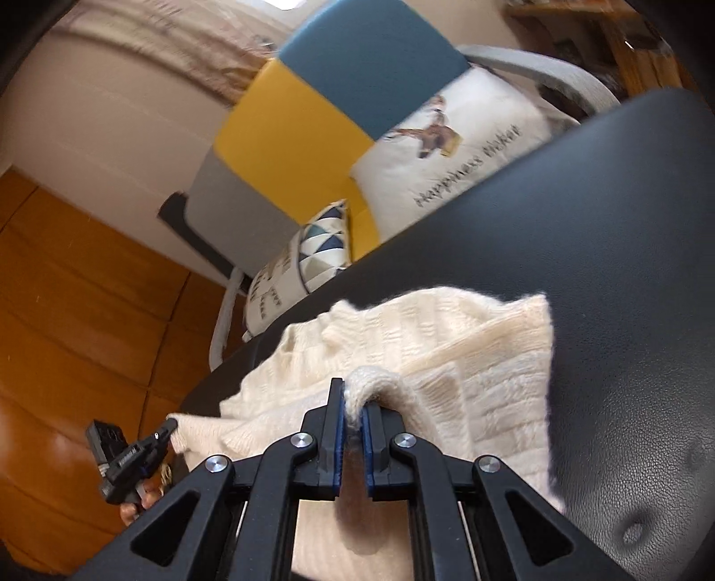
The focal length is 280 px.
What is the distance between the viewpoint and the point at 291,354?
1.132 ft

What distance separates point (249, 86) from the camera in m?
0.582

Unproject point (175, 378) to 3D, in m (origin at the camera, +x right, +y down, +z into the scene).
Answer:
(-0.857, 0.325, 1.113)

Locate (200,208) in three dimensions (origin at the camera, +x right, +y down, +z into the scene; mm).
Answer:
(-574, -395, 882)

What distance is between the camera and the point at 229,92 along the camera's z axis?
64.3 cm

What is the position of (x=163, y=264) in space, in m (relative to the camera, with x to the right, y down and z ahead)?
(-1.093, -0.276, 1.314)

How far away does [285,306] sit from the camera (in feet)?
2.437

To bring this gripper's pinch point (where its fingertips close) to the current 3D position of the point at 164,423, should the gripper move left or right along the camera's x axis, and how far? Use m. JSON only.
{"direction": "left", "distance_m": 0.259}

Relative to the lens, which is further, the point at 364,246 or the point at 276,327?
the point at 364,246

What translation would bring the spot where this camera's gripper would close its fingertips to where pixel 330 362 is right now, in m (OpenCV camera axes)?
(-0.023, 0.018, 0.161)

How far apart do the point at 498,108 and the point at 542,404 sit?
541mm

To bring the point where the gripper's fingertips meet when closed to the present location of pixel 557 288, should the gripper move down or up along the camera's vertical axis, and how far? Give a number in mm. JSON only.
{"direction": "up", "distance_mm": 54}

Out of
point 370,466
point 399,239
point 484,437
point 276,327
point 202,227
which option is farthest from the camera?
point 202,227

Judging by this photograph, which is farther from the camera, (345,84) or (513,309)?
(345,84)

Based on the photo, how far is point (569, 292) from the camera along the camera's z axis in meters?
0.150

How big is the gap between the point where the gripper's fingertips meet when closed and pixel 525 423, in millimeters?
113

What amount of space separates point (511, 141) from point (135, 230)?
67.80 inches

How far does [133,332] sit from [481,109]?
156.4 cm

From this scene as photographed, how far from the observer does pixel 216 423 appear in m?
0.303

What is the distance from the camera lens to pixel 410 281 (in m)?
0.280

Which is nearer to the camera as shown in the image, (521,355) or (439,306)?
(521,355)

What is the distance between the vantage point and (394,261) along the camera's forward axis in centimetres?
31.1

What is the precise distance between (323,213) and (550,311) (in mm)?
717

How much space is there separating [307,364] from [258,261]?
813 mm

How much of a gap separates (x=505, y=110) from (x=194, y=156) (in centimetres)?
114.2

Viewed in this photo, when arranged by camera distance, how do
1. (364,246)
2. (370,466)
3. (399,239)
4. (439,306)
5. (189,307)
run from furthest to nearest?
(189,307)
(364,246)
(399,239)
(439,306)
(370,466)

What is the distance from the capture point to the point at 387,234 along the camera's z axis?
589 mm
